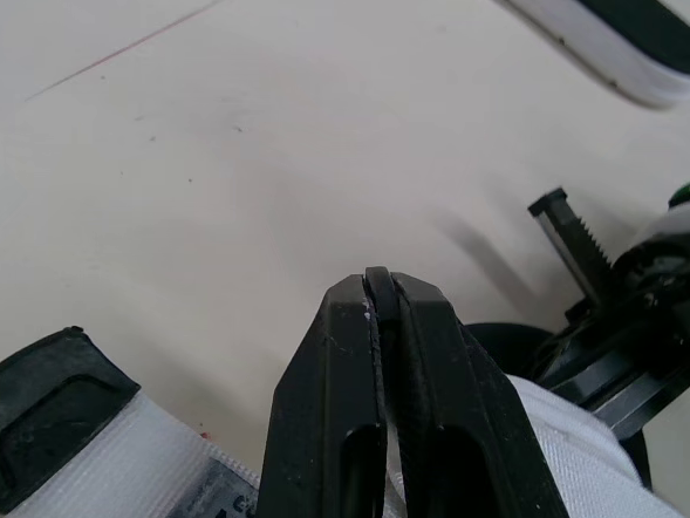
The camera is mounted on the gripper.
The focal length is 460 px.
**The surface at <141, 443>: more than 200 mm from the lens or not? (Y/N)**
N

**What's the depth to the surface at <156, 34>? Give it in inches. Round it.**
Its depth is about 9 in.

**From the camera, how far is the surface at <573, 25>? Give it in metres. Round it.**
I'd estimate 0.29 m.

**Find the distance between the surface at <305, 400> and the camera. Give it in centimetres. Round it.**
The depth is 6 cm.

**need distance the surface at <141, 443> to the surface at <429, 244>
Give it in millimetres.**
~142 mm

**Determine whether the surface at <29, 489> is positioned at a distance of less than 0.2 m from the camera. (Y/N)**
Y

